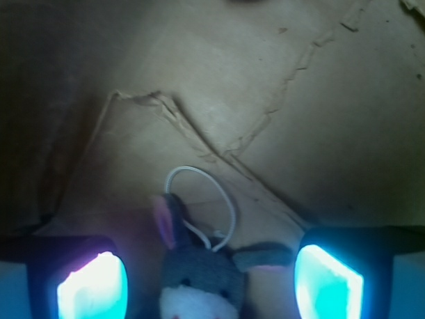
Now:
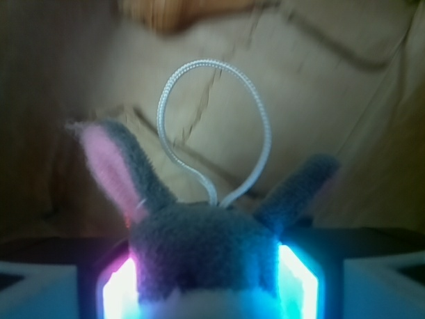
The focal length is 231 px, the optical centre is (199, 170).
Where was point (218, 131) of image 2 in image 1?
[288, 147]
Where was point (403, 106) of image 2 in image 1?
out of view
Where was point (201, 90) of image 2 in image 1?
[273, 85]
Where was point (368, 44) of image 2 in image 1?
out of view
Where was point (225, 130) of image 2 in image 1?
[299, 148]
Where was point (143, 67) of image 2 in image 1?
[194, 42]
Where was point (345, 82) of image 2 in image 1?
out of view
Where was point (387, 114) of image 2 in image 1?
out of view
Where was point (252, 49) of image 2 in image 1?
[357, 39]
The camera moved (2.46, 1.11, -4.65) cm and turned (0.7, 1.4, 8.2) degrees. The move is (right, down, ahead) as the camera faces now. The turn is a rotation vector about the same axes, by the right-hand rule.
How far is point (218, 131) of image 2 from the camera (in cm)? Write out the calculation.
Match in image 1: (288, 147)
Lens distortion: small
Corrected for the turn = (288, 147) rotated by (-0.7, -1.4, -8.2) degrees = (278, 138)
Parallax in x = 278 − 218 = 60 px
Pixels from centre = 278 − 199 = 79 px
Depth = (focal length × move right − pixels from centre × move ahead) / parallax = (231 × 2.46 − 79 × (-4.65)) / 60 = (568.26 − (-367.35)) / 60 = 935.61 / 60 = 15.6 cm
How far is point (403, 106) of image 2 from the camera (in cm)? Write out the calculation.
Match in image 1: out of view, so can't triangulate
Depth ≈ 12.1 cm
